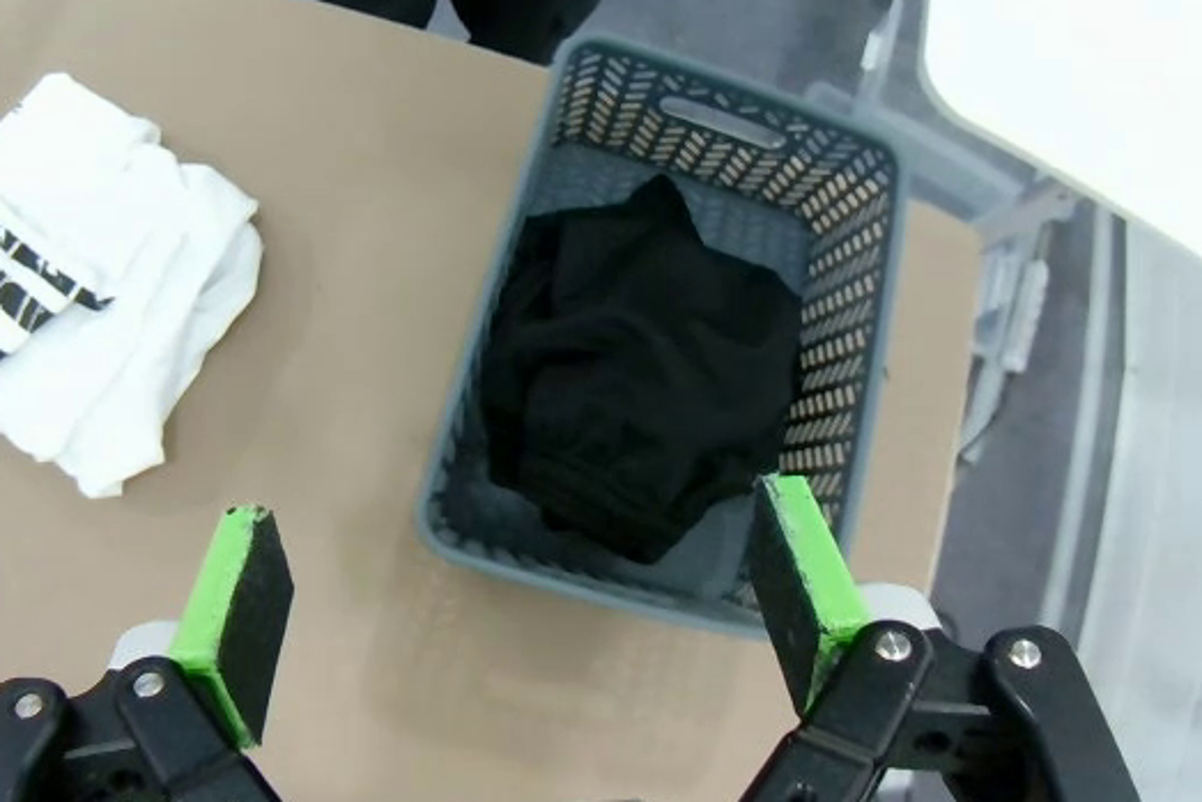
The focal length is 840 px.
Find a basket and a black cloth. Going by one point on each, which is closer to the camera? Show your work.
Basket: at (794, 191), depth ≈ 55.8 cm
Black cloth: at (640, 352), depth ≈ 40.5 cm
Compare the depths: 40.5 < 55.8
Closer: black cloth
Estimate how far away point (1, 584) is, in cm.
44.8
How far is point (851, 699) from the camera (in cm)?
8.3
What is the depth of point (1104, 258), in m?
1.670
